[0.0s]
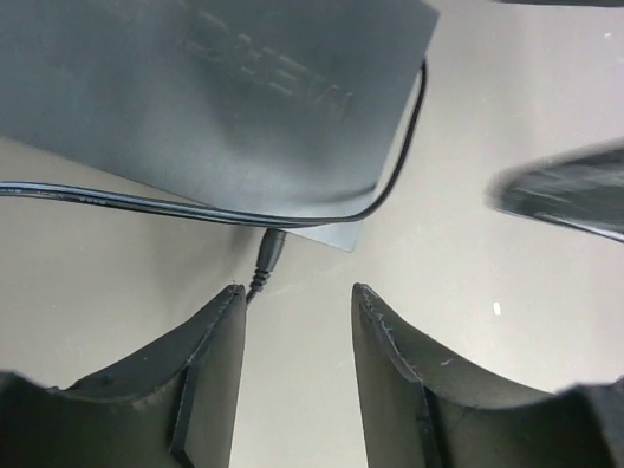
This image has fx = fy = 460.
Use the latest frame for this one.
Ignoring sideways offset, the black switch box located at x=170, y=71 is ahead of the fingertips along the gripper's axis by 0.067 m.
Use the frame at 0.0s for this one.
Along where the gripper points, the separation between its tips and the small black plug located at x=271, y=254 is 0.035 m.
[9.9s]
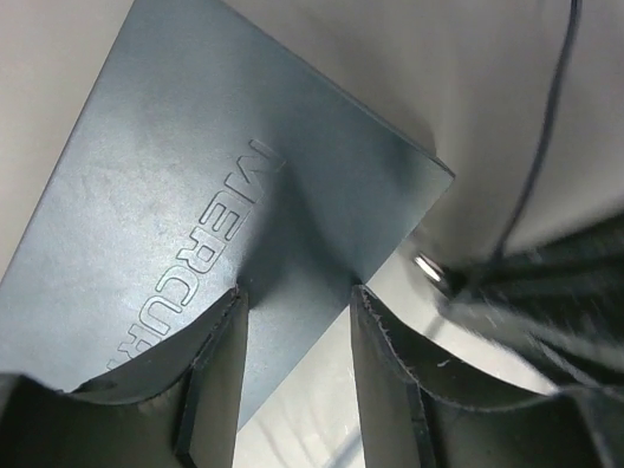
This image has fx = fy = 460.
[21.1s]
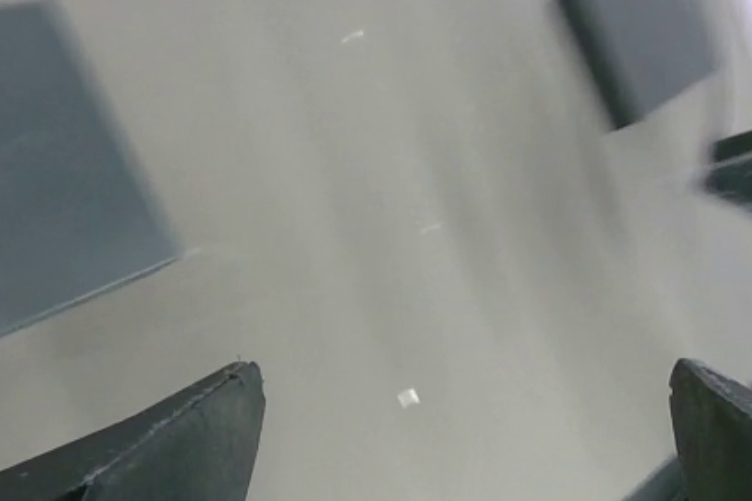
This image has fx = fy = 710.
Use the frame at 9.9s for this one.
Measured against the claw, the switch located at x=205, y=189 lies left.
